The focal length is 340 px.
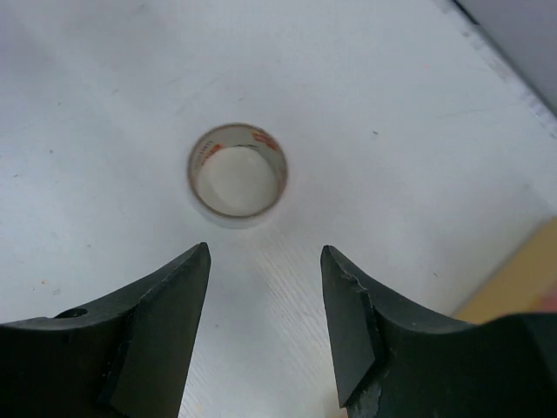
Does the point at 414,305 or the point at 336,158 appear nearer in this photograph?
the point at 414,305

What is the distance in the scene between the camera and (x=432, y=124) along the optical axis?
1.179ft

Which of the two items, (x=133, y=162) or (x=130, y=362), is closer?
(x=130, y=362)

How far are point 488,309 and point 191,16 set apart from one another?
396mm

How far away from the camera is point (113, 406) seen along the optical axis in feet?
0.227

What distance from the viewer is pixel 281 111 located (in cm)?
34.1

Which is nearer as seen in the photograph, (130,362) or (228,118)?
(130,362)

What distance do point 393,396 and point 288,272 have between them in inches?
9.82

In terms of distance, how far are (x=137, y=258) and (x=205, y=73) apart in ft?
0.626

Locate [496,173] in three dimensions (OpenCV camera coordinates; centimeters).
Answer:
(23.1, -4.3, 35.8)

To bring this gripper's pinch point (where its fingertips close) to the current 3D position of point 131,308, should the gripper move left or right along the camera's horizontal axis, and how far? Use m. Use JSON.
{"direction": "left", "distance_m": 0.027}

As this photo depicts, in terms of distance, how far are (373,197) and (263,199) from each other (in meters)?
0.109

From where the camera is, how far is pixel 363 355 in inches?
3.11

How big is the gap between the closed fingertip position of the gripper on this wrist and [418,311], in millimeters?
81

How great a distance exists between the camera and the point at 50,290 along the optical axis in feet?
0.940

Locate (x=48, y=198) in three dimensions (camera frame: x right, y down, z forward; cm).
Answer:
(-20.5, -1.4, 30.0)

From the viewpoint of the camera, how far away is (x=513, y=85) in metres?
0.385

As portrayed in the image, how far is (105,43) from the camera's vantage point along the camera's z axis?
332 millimetres

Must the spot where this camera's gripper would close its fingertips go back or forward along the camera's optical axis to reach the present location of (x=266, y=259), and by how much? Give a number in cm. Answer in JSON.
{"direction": "forward", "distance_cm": 16.4}

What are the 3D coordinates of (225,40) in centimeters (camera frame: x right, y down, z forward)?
(-5.4, -17.9, 34.8)

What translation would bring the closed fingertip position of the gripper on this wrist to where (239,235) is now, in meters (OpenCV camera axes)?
(-0.030, 0.003, 0.165)

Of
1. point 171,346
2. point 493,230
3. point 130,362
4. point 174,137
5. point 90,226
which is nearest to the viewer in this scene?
point 130,362

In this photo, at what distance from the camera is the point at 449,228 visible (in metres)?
0.340

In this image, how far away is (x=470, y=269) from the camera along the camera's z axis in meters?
0.335

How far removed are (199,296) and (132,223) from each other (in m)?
0.200

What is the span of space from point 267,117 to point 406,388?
0.308m

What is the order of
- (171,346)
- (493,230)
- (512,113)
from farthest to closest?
(512,113) > (493,230) > (171,346)
